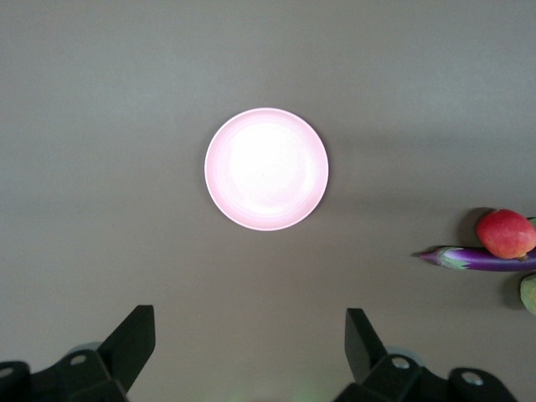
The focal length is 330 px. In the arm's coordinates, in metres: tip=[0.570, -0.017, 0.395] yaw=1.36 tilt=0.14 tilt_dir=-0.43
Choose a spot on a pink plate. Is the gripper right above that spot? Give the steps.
Pink plate: at (266, 167)
Going straight down, the gripper lands at: (271, 188)
Gap right in the image ≈ -0.007 m
Gap up in the image ≈ 0.034 m
Image right, in the arm's axes = (cos(yaw), sin(yaw)) = (cos(1.36), sin(1.36)) = (0.209, 0.978)
Image up, in the arm's axes = (-sin(yaw), cos(yaw)) = (-0.978, 0.209)
Move = gap right × image right + gap up × image up = -0.007 × (0.209, 0.978) + 0.034 × (-0.978, 0.209) = (-0.035, 0.000) m
Goal = tip + move = (0.570, -0.017) + (-0.035, 0.000) = (0.535, -0.017) m
Length of the move = √((-0.035)² + 0.000²) = 0.035 m
Lined up (within 0.02 m)? 0.035 ≥ 0.02, so no
